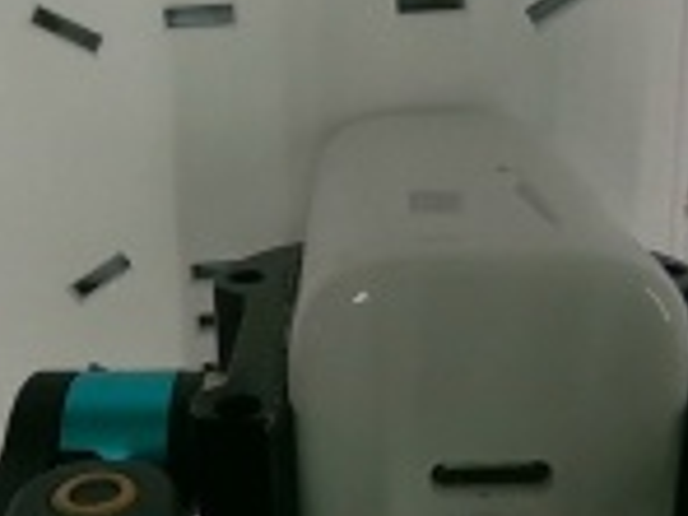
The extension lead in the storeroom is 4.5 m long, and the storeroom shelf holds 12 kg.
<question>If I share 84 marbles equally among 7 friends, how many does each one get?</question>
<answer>Each friend gets 12 marbles.</answer>
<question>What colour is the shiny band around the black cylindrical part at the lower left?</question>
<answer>Teal blue</answer>
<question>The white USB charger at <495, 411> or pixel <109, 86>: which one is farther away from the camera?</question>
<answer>pixel <109, 86></answer>
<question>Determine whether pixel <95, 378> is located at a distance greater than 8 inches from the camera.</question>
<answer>no</answer>
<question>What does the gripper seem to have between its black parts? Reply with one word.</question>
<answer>Charger</answer>
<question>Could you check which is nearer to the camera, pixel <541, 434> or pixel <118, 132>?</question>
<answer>pixel <541, 434></answer>
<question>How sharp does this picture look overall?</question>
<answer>Soft and rather blurry</answer>
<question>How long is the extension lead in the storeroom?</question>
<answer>The extension lead is 4.5 m long.</answer>
